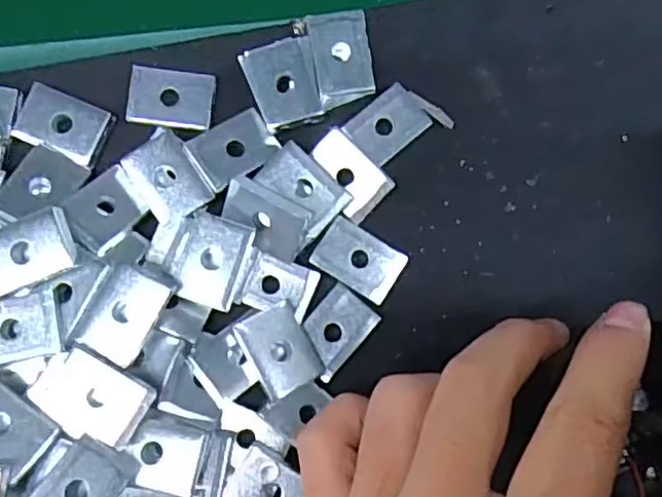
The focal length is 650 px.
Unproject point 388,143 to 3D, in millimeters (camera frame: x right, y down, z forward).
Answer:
(19, -36, 223)

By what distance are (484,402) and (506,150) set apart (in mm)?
98

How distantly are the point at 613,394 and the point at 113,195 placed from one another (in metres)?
0.162

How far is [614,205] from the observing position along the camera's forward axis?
231 mm

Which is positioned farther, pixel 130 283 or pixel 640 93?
pixel 640 93

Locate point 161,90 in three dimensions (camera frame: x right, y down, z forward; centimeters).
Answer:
(-5.7, -5.3, 22.0)

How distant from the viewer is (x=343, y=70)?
0.718 feet

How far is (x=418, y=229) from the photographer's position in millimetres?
226

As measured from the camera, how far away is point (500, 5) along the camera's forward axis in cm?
23.3

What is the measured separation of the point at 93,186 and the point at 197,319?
0.181 ft

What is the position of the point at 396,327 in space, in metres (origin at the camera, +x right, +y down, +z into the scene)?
(0.022, 0.027, 0.223)

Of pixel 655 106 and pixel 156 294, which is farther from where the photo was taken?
pixel 655 106

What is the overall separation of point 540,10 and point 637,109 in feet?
0.164

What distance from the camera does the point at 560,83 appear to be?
0.234m

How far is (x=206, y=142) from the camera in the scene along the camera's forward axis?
0.702 feet

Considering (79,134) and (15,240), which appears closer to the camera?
(15,240)

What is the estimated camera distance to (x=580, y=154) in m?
0.233

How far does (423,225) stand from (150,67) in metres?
0.107

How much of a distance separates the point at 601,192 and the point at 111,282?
168 millimetres

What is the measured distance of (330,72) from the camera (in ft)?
0.717

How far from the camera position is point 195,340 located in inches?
8.19
